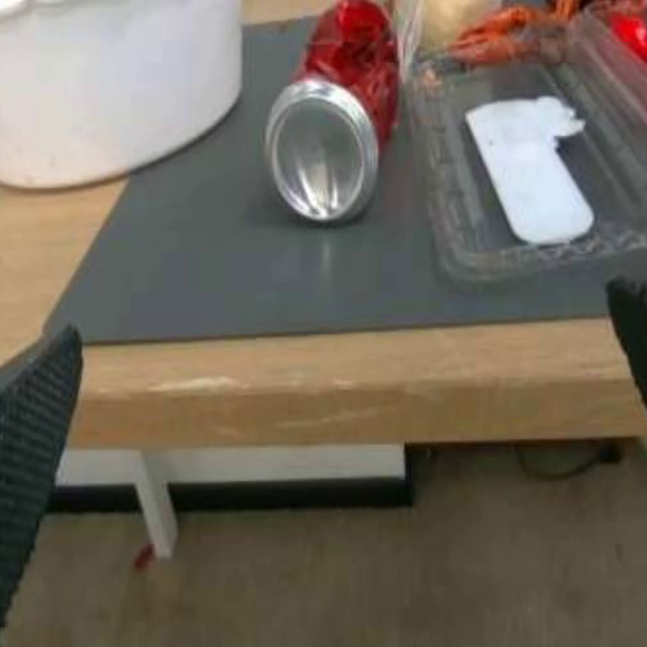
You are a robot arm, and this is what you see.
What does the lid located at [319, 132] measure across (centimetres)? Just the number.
5.6
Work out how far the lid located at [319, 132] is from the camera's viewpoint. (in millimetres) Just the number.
301
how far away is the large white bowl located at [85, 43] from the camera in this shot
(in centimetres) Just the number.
35.5
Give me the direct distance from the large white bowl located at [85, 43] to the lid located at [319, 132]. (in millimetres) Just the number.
146
